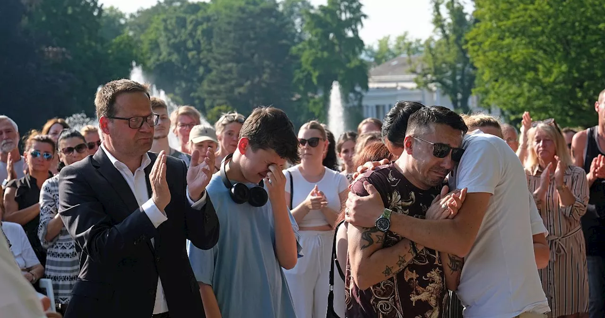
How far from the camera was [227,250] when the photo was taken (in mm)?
4520

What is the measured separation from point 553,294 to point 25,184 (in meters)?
5.31

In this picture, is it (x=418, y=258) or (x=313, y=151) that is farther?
(x=313, y=151)

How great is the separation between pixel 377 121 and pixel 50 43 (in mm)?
48092

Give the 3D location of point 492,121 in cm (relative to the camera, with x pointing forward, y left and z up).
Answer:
(532, -122, 24)

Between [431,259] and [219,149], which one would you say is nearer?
[431,259]

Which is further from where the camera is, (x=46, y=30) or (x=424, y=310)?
(x=46, y=30)

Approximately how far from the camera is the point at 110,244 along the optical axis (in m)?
3.95

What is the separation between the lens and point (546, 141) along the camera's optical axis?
792cm

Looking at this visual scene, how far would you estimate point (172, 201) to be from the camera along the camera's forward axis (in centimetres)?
436

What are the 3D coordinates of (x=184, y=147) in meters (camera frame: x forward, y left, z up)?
(9.30, 1.32, 0.13)

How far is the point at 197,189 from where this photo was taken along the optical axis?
4.18 m

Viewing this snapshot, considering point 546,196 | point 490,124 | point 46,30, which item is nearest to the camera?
point 490,124

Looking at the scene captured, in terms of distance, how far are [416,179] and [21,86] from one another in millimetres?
47385

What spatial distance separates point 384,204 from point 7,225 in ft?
15.5

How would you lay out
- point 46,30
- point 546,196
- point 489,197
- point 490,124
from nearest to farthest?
1. point 489,197
2. point 490,124
3. point 546,196
4. point 46,30

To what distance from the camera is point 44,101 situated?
163ft

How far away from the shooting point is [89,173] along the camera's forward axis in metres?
4.20

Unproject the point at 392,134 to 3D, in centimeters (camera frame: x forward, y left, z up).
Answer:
(441, -48, 13)

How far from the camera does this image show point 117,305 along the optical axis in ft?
13.4

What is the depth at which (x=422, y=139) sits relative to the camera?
13.1 ft

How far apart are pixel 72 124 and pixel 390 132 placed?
52.5 metres

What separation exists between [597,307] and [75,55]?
52477 millimetres
